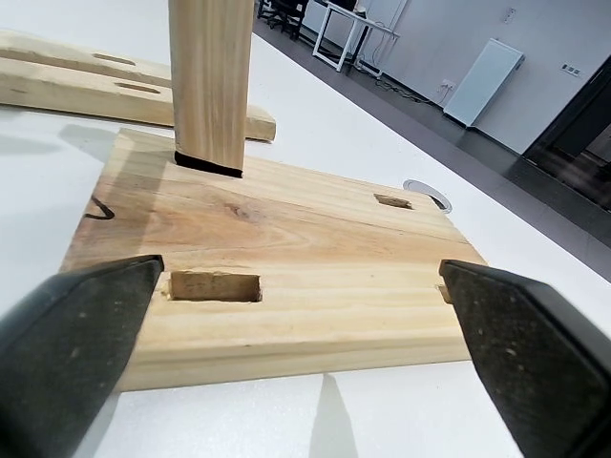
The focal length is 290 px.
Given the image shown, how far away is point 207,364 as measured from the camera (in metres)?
0.097

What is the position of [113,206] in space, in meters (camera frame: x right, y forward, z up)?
(-0.080, 0.121, 0.016)

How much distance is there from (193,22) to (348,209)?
0.123 metres

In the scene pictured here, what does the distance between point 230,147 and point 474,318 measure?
0.465 ft

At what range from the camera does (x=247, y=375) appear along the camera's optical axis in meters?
0.108

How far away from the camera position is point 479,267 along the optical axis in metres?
0.080

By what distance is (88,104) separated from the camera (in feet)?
0.632

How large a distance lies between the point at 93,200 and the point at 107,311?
0.249 ft

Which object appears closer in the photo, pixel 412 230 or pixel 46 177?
pixel 46 177

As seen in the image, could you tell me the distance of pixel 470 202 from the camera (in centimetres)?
35.4

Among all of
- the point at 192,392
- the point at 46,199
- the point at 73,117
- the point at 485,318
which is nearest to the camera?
the point at 485,318

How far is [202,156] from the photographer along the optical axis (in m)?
0.161

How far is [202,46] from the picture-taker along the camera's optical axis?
0.130m

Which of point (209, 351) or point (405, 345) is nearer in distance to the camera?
point (209, 351)

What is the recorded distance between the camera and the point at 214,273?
114 millimetres

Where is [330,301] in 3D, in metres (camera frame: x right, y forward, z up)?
(0.011, 0.124, -0.024)

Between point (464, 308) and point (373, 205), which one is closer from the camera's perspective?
point (464, 308)

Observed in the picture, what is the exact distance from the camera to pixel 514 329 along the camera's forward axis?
63mm

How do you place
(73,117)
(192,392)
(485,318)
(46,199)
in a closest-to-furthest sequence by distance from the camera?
(485,318), (192,392), (46,199), (73,117)

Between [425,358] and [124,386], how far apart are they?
0.126 metres

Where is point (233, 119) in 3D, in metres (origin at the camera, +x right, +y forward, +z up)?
(-0.037, 0.153, 0.067)

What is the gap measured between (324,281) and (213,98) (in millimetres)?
106

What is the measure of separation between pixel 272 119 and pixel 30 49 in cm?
17.9
